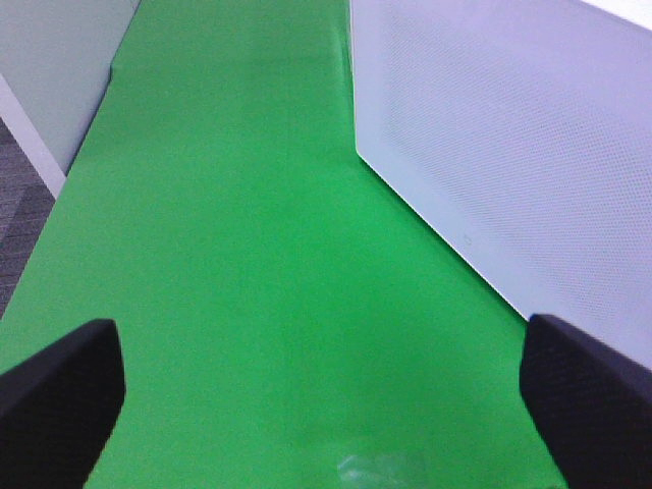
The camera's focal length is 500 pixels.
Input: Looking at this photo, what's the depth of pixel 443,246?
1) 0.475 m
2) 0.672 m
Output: 1
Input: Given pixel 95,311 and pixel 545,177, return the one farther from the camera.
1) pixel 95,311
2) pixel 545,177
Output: 1
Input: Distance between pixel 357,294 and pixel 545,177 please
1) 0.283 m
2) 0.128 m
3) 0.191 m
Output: 3
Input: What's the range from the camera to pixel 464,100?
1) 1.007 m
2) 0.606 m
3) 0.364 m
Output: 3
